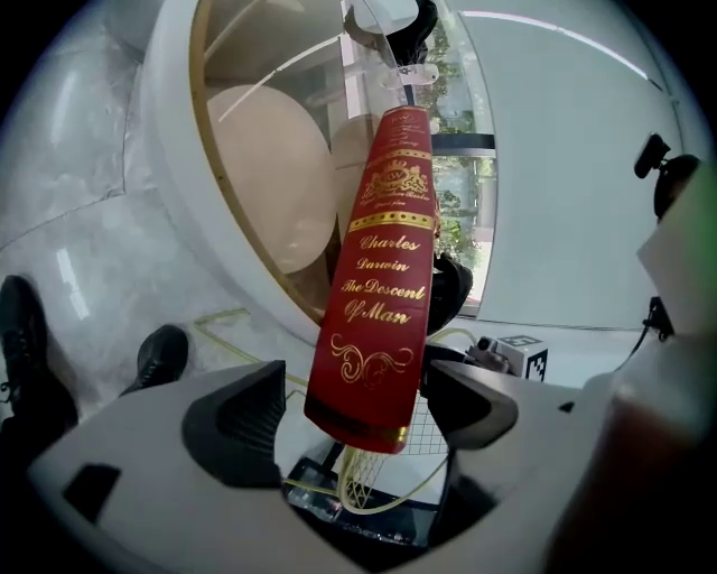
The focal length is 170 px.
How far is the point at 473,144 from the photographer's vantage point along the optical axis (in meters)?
0.553

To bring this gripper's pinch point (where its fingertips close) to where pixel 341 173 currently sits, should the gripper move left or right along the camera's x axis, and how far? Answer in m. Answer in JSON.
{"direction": "left", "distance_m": 0.067}

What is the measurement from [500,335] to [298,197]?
1078mm

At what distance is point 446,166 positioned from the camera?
29.48 inches

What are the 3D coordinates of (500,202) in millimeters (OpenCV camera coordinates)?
(614, -355, 559)

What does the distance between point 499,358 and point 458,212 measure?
2.995ft

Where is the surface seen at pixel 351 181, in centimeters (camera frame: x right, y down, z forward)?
(-2.3, -36.0, 53.4)

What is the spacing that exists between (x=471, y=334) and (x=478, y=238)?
1.687 ft

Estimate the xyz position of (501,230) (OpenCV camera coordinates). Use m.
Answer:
(0.634, -0.240, 0.598)

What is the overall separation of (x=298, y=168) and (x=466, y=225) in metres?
0.884

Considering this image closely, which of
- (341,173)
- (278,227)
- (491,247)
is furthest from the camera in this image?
(491,247)

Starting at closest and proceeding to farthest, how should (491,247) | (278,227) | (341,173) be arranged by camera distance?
(278,227)
(341,173)
(491,247)

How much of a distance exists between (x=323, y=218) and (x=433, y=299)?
520 mm

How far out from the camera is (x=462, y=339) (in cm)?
75.0

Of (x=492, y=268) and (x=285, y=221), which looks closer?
(x=285, y=221)

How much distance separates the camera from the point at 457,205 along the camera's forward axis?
819 millimetres

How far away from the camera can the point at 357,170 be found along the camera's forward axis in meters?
0.512

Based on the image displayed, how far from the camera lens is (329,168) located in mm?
465

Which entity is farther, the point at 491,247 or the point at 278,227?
the point at 491,247

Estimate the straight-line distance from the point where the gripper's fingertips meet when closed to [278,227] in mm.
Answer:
363

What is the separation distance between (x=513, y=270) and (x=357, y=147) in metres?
0.856

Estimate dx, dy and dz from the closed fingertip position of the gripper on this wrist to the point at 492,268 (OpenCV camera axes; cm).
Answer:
(62.7, -12.9, 56.5)

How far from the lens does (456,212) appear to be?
2.737 feet

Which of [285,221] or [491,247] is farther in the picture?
[491,247]

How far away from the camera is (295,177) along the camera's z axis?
0.373 m

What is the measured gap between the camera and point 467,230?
0.822 m
